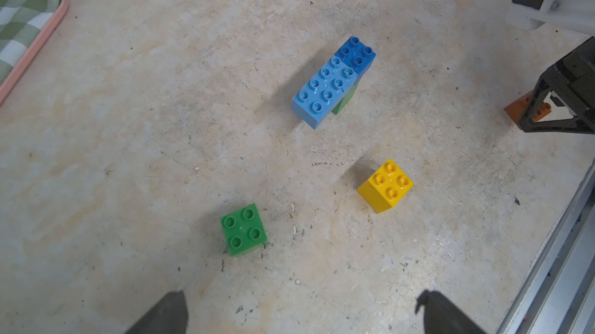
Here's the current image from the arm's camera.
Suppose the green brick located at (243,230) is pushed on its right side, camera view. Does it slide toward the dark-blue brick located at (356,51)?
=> No
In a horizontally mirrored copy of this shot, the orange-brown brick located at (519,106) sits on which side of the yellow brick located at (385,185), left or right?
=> Left
